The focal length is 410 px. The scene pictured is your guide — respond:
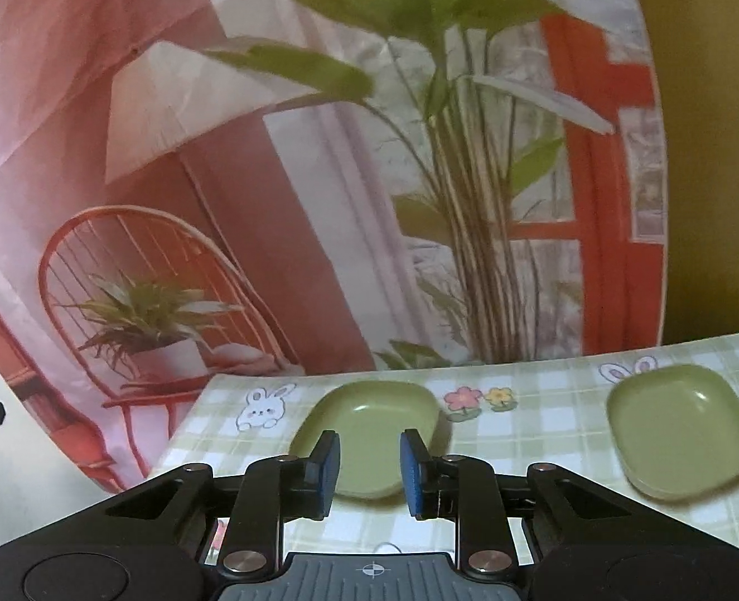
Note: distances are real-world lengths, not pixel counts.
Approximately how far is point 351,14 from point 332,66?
56mm

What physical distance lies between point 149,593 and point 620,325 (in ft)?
1.731

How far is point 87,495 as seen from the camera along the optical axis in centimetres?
94.6

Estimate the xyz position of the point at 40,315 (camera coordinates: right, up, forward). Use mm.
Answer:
(-591, -10, 579)

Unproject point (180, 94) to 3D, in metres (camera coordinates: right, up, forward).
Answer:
(-0.198, 0.225, 0.374)

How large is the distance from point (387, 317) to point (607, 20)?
43.5 cm

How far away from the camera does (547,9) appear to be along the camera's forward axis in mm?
288

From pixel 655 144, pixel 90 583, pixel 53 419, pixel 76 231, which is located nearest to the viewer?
pixel 90 583

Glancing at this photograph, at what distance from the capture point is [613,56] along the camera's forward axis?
29.6 centimetres

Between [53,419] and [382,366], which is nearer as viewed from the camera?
[382,366]

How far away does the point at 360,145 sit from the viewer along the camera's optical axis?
1.316 feet

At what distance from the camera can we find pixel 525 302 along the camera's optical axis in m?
0.475

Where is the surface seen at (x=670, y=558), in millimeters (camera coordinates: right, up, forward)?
(49, -39, 44)

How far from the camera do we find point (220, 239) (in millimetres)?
483

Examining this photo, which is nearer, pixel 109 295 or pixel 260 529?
pixel 260 529

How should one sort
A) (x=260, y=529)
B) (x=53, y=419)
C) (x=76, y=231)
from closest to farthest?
(x=260, y=529), (x=76, y=231), (x=53, y=419)

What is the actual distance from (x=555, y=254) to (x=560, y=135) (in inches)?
5.21

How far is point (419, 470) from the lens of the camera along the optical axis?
3.72 inches

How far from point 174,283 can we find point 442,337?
0.370 m

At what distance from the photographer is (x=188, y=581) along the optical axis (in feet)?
0.148

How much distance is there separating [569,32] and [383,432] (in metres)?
0.450

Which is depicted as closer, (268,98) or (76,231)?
(268,98)

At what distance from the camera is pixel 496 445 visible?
0.380 metres
